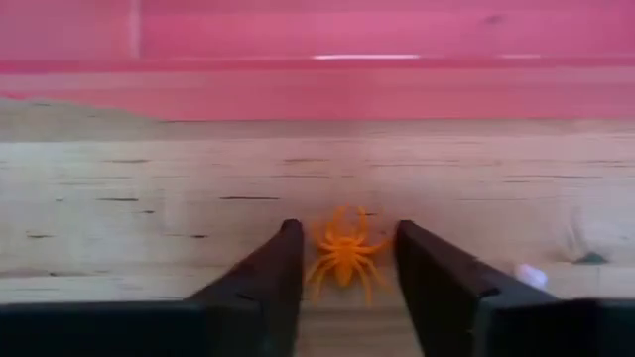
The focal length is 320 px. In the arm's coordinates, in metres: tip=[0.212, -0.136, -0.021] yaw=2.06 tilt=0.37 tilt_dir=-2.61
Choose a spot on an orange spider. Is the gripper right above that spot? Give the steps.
Orange spider: at (344, 259)
Going straight down, the gripper lands at: (354, 232)
Gap right in the picture ≈ -0.003 m
Gap up in the picture ≈ -0.006 m
Picture right, in the arm's axes = (cos(yaw), sin(yaw)) = (cos(2.06), sin(2.06)) = (-0.470, 0.883)
Picture up, in the arm's axes = (-sin(yaw), cos(yaw)) = (-0.883, -0.470)
Move = gap right × picture right + gap up × picture up = -0.003 × (-0.470, 0.883) + (-0.006) × (-0.883, -0.470) = (0.007, 0.000) m
Target = tip + move = (0.212, -0.136) + (0.007, 0.000) = (0.219, -0.136) m
Length of the move = √(0.007² + 0.000²) = 0.007 m
Lined up (within 0.02 m)? 0.007 < 0.02, so yes
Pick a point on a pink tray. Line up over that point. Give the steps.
Pink tray: at (189, 59)
Going straight down, the gripper lands at: (354, 232)
Gap right in the picture ≈ -0.054 m
Gap up in the picture ≈ 0.057 m
Picture right, in the arm's axes = (cos(yaw), sin(yaw)) = (cos(2.06), sin(2.06)) = (-0.470, 0.883)
Picture up, in the arm's axes = (-sin(yaw), cos(yaw)) = (-0.883, -0.470)
Move = gap right × picture right + gap up × picture up = -0.054 × (-0.470, 0.883) + 0.057 × (-0.883, -0.470) = (-0.025, -0.074) m
Target = tip + move = (0.212, -0.136) + (-0.025, -0.074) = (0.187, -0.210) m
Length of the move = √((-0.025)² + (-0.074)²) = 0.078 m
Lined up to begin with (within 0.02 m)? 0.078 ≥ 0.02, so no
